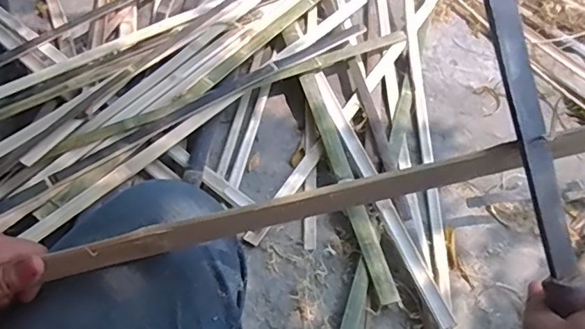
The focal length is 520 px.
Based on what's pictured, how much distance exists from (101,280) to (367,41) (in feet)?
2.90

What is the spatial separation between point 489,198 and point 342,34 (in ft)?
1.63

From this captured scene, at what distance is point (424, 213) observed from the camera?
0.94 metres

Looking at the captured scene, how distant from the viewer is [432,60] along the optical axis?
1179 mm

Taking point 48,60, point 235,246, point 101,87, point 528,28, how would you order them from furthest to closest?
point 528,28, point 48,60, point 101,87, point 235,246

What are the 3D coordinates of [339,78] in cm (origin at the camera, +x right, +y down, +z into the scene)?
(9.9, -18.3, 110.7)

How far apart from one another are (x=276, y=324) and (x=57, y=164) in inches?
18.61

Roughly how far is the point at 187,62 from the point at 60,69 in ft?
0.83

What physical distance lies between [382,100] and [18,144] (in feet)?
2.27

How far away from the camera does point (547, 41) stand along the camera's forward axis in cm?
121.4

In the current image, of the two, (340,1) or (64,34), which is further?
(340,1)

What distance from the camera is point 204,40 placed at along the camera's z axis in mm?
1087

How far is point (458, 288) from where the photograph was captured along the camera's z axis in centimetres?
87.5

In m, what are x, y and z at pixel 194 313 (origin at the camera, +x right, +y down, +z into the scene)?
(-0.081, 0.124, 0.433)

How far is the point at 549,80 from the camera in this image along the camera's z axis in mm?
1179

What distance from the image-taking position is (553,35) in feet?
4.07

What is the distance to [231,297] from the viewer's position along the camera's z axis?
461 mm

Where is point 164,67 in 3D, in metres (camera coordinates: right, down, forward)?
(-0.256, -0.194, 1.044)

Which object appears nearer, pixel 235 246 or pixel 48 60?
pixel 235 246

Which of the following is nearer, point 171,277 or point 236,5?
point 171,277

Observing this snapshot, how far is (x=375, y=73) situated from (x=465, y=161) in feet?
2.46

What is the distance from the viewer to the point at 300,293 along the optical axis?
855 mm

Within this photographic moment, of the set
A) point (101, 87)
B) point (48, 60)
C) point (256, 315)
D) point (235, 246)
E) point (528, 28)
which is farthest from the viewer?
point (528, 28)
